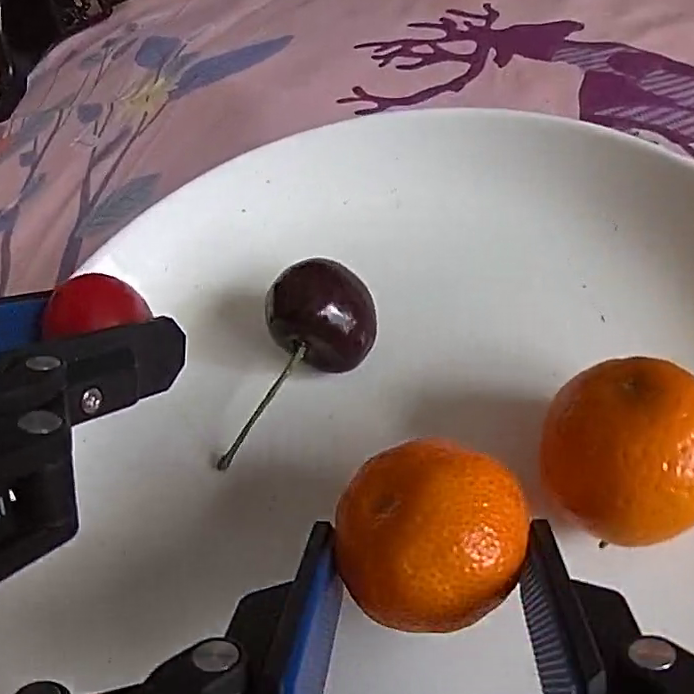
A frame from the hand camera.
### After rotating the photo 90 degrees counterclockwise, is the dark cherry at 318,306 lower or higher than the mandarin at 434,523?
lower

### If the camera may only move in a straight line, which of the mandarin at 434,523 or the dark cherry at 318,306 is the shorter trip to bump?
the mandarin

### Leaving out the nearer of the dark cherry at 318,306 and the mandarin at 434,523 to the camera, is the mandarin at 434,523 the one left?
no

### Picture this frame reflected across its vertical center line. On which side of the mandarin at 434,523, left or right, does the dark cherry at 318,306 land?
right

### If you swept your eyes up from the bottom edge of the picture, which of the mandarin at 434,523 or the dark cherry at 318,306 would you come to first?
the mandarin

